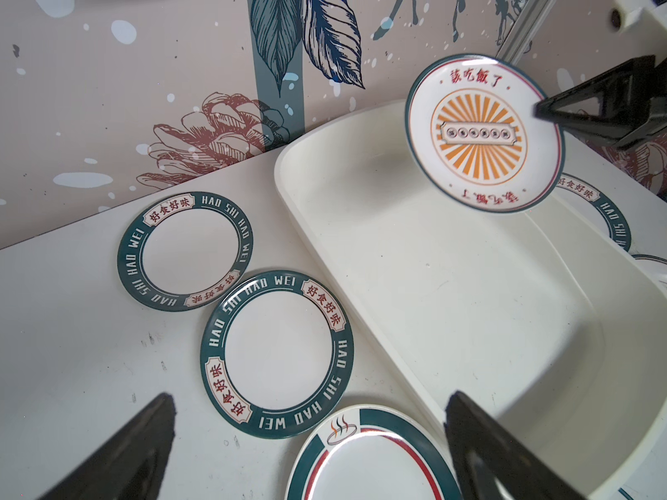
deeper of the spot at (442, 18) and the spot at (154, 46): spot at (442, 18)
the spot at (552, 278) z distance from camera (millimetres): 439
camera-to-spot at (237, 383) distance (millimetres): 316
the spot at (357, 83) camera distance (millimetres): 544
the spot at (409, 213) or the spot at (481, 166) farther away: spot at (409, 213)
